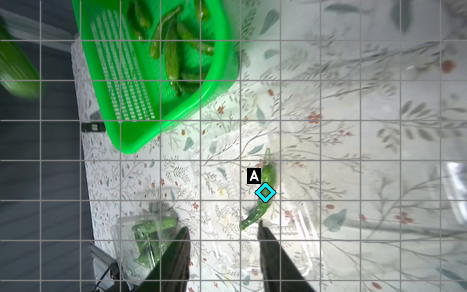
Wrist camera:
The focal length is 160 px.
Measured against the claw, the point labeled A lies right.
